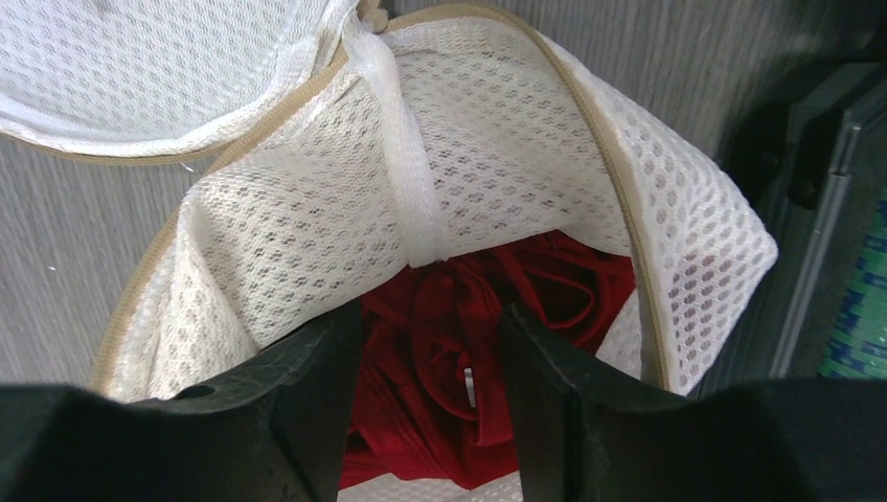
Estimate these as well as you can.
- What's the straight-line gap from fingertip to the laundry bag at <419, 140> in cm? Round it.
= 7
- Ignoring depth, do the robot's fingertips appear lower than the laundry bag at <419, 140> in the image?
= yes
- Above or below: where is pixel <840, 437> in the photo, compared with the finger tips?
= below
